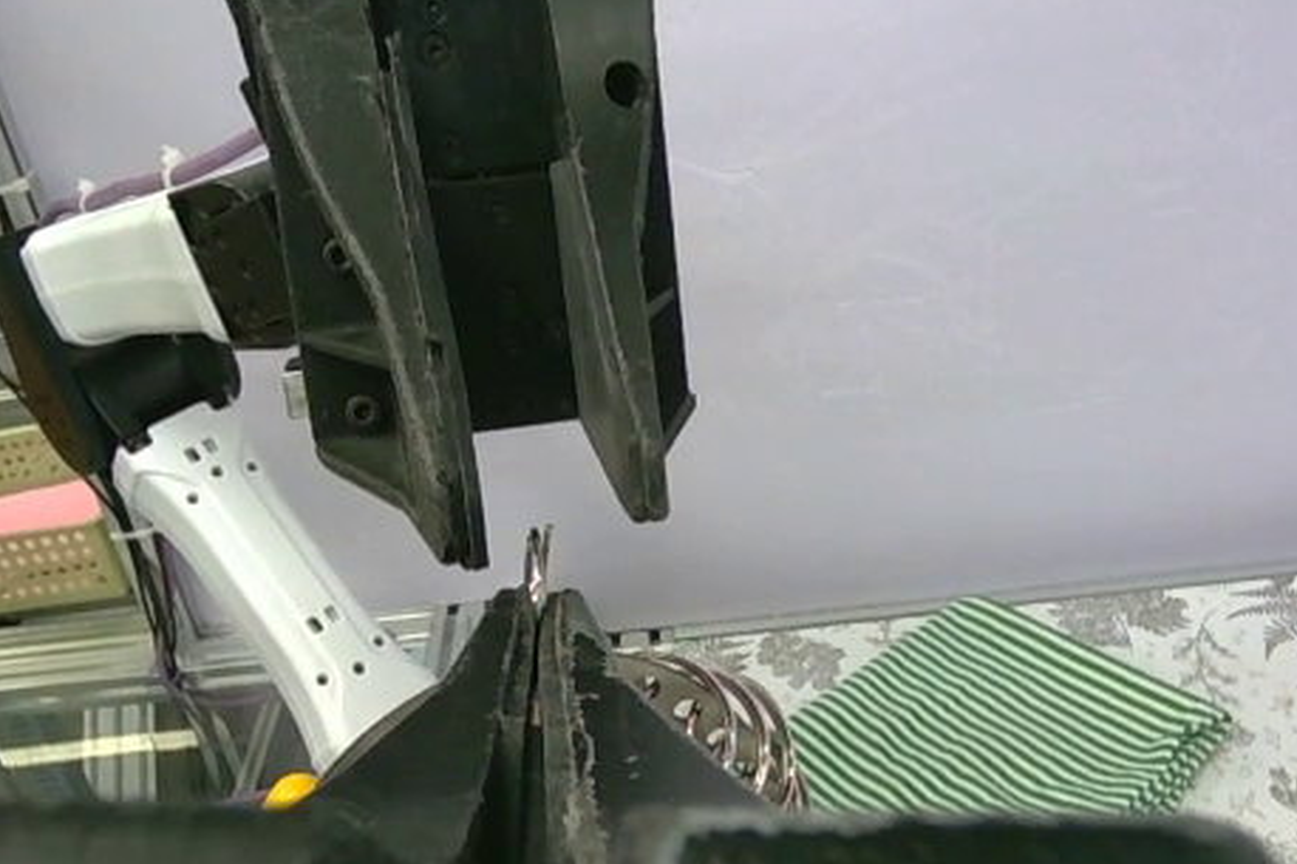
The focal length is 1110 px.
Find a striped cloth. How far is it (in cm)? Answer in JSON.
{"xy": [986, 715], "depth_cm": 67.3}
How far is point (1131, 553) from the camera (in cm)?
83.9
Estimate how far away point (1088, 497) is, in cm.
81.4
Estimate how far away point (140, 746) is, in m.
0.792
